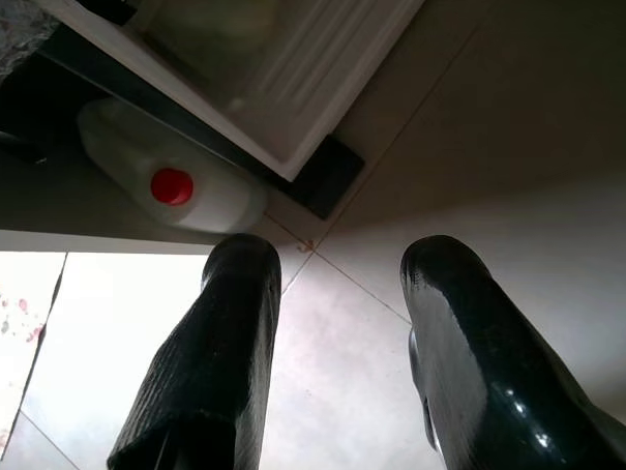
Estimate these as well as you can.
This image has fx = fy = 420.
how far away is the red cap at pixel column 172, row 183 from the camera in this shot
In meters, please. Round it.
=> 0.46
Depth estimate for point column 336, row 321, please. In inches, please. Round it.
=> 26
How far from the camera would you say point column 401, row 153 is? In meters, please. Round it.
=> 0.63
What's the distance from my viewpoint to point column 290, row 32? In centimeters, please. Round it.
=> 58
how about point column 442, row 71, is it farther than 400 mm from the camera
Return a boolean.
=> true
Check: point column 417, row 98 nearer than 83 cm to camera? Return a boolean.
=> true
